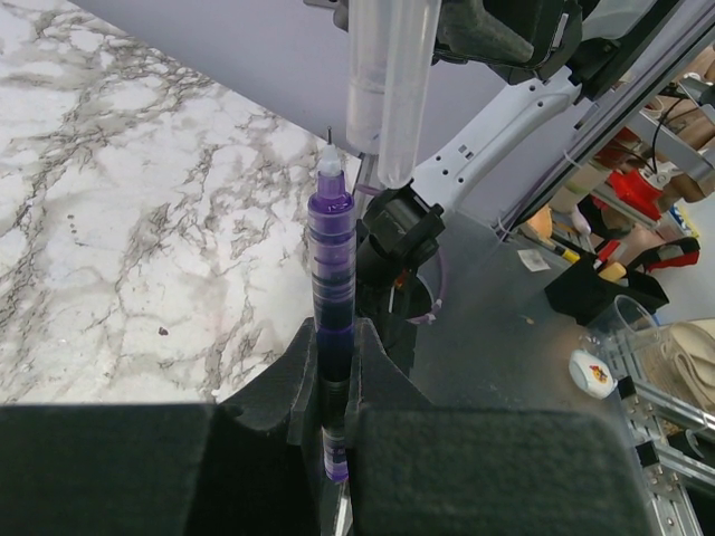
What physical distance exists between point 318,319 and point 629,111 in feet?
2.400

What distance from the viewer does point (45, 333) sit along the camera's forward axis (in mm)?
361

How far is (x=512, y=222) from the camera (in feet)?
2.674

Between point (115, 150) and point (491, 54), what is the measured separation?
53.0 cm

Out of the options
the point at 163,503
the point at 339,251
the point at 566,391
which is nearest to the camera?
the point at 163,503

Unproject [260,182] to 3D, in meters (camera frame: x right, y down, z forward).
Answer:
(-0.138, -0.125, 0.604)

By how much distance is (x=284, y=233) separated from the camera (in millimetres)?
566

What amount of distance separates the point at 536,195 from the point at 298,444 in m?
0.793

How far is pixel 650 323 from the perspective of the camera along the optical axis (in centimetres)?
71.3

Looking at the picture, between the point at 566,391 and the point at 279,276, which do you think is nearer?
the point at 279,276

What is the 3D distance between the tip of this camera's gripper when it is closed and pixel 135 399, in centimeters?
29.4

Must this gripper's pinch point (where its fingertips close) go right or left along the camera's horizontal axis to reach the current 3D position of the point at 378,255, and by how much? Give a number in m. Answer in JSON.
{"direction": "right", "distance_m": 0.027}

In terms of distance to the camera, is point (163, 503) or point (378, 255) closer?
point (163, 503)

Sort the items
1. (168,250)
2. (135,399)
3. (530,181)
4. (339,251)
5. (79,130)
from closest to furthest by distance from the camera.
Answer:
1. (339,251)
2. (135,399)
3. (168,250)
4. (79,130)
5. (530,181)

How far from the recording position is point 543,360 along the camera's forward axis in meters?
0.661

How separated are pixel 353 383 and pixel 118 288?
39.7cm

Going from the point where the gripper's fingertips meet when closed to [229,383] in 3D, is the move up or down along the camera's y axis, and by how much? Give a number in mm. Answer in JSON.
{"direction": "down", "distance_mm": 85}

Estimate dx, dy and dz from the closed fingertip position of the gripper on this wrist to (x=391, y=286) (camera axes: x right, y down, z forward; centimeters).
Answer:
(4.7, -0.2, 42.9)

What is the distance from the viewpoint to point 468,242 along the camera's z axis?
0.765 m

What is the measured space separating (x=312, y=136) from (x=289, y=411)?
0.713 metres

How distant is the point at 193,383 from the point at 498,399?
0.376 metres

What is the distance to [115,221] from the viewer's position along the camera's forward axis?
457 millimetres

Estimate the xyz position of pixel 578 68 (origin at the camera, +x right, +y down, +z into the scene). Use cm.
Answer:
(21.3, -20.1, 42.6)

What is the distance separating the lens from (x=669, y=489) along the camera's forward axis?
61.3cm

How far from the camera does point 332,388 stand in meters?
0.116

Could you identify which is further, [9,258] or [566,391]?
[566,391]

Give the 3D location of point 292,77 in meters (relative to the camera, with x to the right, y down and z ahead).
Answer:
(-0.114, -0.323, 0.718)
